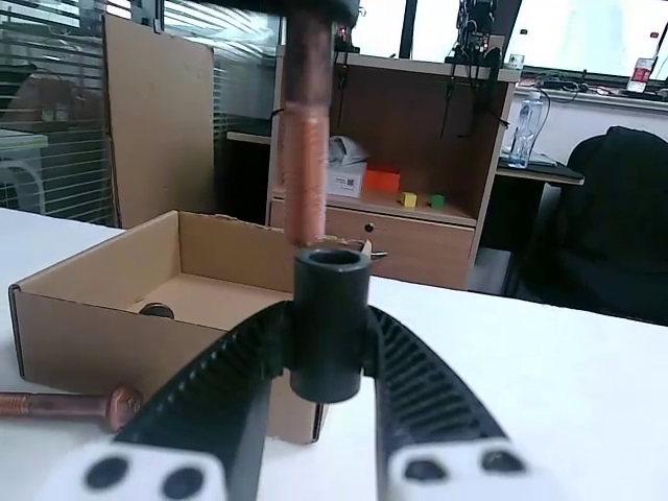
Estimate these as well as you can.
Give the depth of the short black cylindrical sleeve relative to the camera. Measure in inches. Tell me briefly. Maybe 4.6 inches.
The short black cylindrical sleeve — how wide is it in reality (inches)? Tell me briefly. 0.8 inches wide.
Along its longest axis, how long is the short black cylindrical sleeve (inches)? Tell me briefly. around 1.6 inches
